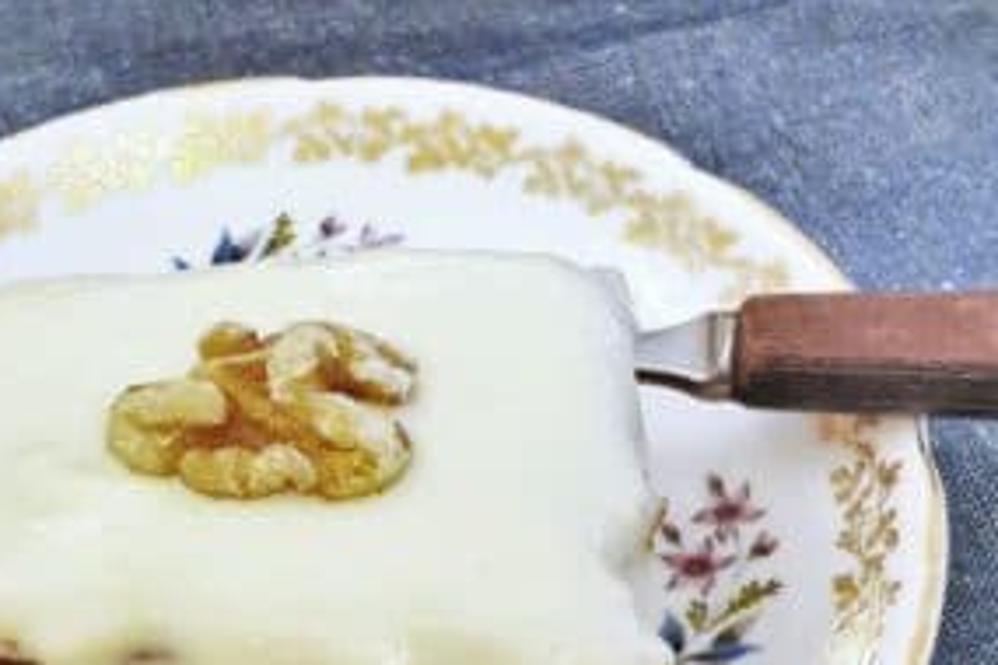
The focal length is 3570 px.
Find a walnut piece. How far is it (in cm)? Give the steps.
Position in the image: (274, 414)
Edge pixels: (106, 432), (407, 400)
Size in the image = √((407 − 106)² + (432 − 400)²) = 303 px
Physical size ≈ 3.4 cm
Depth = focal length × physical size ÷ size in the image = 3570 × 3.4 ÷ 303 = 40.1 cm
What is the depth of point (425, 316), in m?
0.423
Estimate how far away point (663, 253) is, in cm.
47.7
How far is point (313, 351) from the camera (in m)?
0.410
